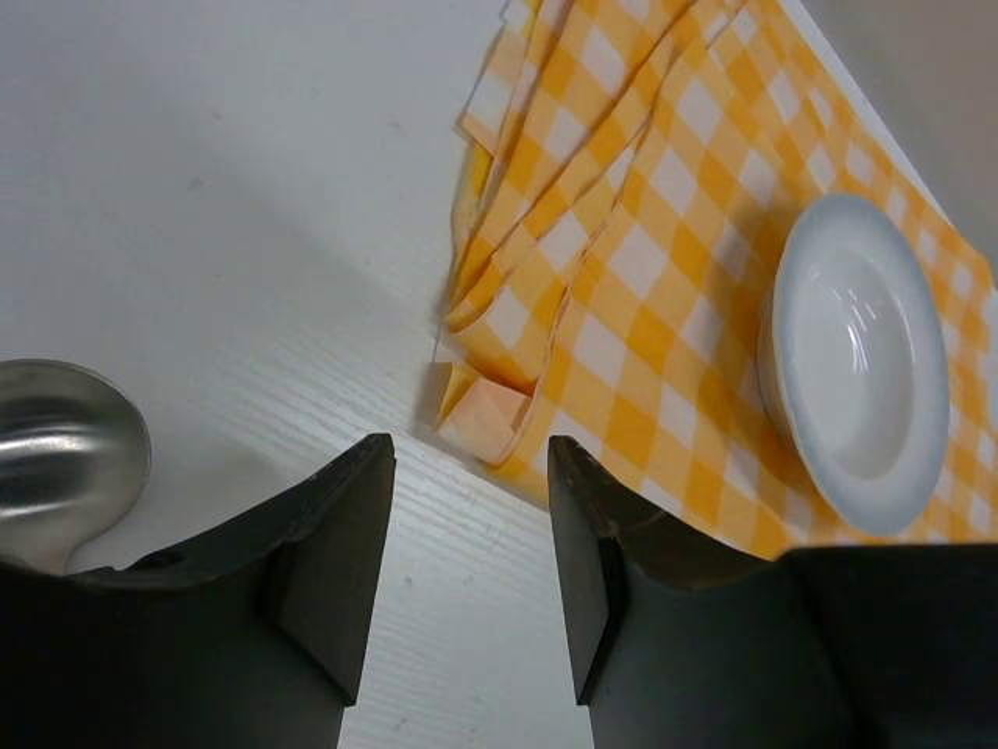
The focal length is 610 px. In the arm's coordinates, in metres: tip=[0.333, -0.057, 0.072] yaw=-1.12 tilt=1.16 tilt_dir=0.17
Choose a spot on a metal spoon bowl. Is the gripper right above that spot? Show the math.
Metal spoon bowl: pixel (63, 453)
Where the gripper would land: (377, 463)
Error right in the image ≈ -0.086 m
Error up in the image ≈ -0.001 m
Image right, in the arm's axes = (cos(yaw), sin(yaw)) = (cos(-1.12), sin(-1.12)) = (0.436, -0.900)
Image up, in the arm's axes = (-sin(yaw), cos(yaw)) = (0.900, 0.436)
Move = error right × image right + error up × image up = -0.086 × (0.436, -0.900) + (-0.001) × (0.900, 0.436) = (-0.038, 0.077) m
New position = tip + move = (0.333, -0.057) + (-0.038, 0.077) = (0.295, 0.020) m
Length of the move = √((-0.038)² + 0.077²) = 0.086 m
Lined up (within 0.02 m)? 0.086 ≥ 0.02, so no
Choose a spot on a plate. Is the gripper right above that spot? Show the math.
Plate: pixel (858, 359)
Where the gripper would land: (377, 463)
Error right in the image ≈ 0.296 m
Error up in the image ≈ 0.070 m
Image right, in the arm's axes = (cos(yaw), sin(yaw)) = (cos(-1.12), sin(-1.12)) = (0.436, -0.900)
Image up, in the arm's axes = (-sin(yaw), cos(yaw)) = (0.900, 0.436)
Move = error right × image right + error up × image up = 0.296 × (0.436, -0.900) + 0.070 × (0.900, 0.436) = (0.192, -0.236) m
New position = tip + move = (0.333, -0.057) + (0.192, -0.236) = (0.525, -0.293) m
Length of the move = √(0.192² + (-0.236)²) = 0.304 m
Lined up (within 0.02 m)? 0.304 ≥ 0.02, so no
